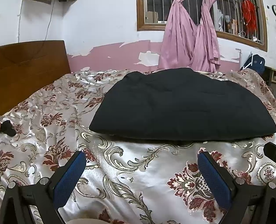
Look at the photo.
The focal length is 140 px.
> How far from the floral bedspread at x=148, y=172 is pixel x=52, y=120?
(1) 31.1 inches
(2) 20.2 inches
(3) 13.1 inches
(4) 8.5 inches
(2)
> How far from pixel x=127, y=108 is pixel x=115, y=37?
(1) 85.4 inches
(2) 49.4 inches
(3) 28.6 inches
(2)
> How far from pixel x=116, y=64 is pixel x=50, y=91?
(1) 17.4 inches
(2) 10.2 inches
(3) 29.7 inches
(3)
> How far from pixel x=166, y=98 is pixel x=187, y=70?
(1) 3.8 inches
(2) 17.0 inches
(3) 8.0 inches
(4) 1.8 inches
(3)
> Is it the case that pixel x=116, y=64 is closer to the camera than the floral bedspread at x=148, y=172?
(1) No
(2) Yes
(1)
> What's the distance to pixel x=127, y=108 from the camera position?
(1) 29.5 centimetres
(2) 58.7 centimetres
(1)
